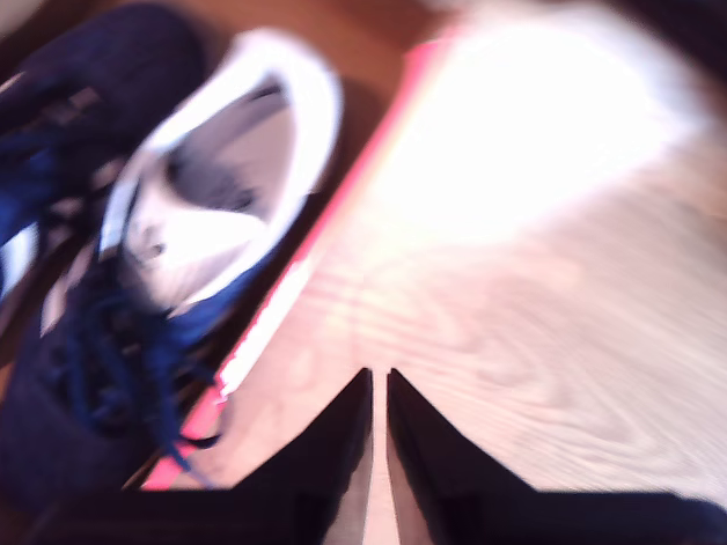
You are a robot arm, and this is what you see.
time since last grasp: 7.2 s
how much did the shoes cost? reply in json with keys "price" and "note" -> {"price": null, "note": "can't tell the price from the photo"}
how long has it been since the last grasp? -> 7.2 s
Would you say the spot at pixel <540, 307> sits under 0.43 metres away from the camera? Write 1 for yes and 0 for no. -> 1
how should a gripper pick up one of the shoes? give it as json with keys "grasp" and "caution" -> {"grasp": "pinch the rim of the collar with one finger inside the opening and one outside, then lift straight up", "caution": "keep the fingers clear of the loose laces so they don't snag"}
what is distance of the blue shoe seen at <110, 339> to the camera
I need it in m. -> 0.264 metres
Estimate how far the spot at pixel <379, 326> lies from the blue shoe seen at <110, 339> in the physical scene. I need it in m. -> 0.145 metres
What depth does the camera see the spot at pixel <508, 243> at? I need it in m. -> 0.323 metres
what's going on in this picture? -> a blurry view past dark gripper fingers shows a pair of dark blue lace-up shoes beside a pinkish-red edge, with a pale wood-grain surface and a bright glare on the right.
